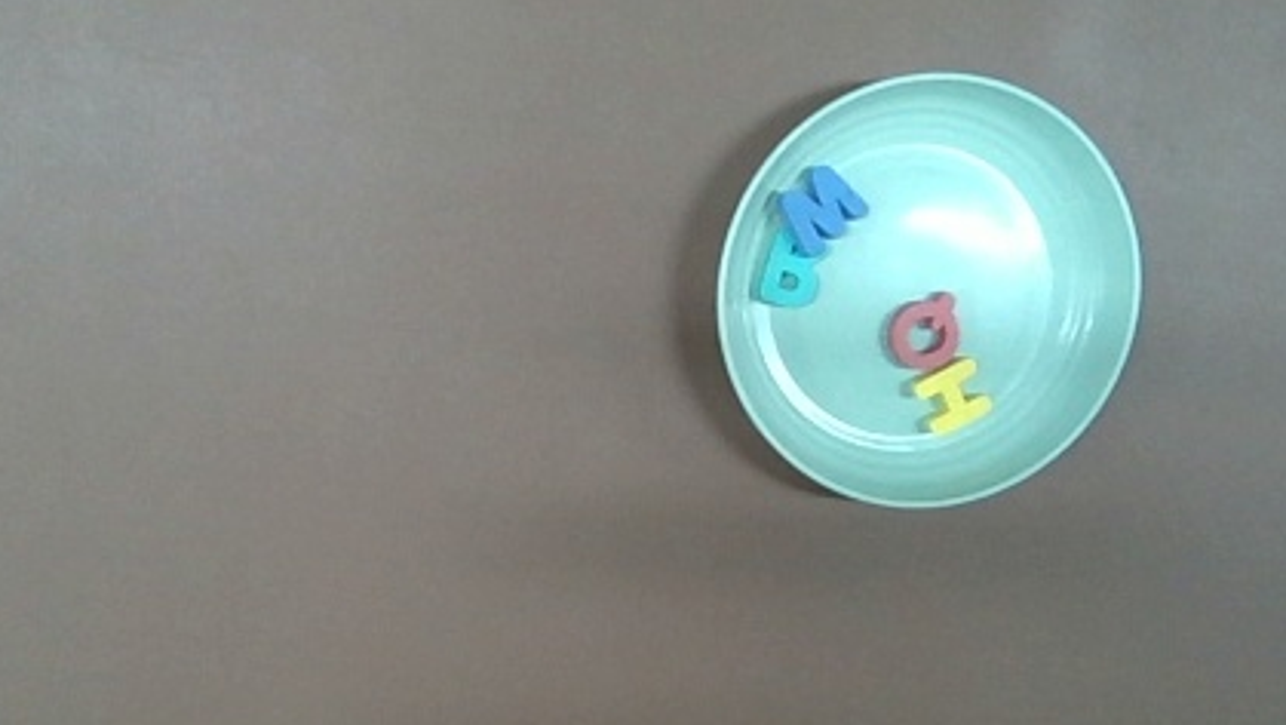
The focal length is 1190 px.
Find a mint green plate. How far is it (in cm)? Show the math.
Position in the image: (931, 182)
Endpoints: (929, 75), (929, 505)
Size in pixels = 505 − 75 = 430 px
True size ≈ 19.8 cm
Depth = focal length × true size / size in pixels = 1190 × 19.8 / 430 = 54.8 cm
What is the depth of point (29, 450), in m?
0.556
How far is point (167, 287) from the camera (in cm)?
54.7
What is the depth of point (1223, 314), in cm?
58.2
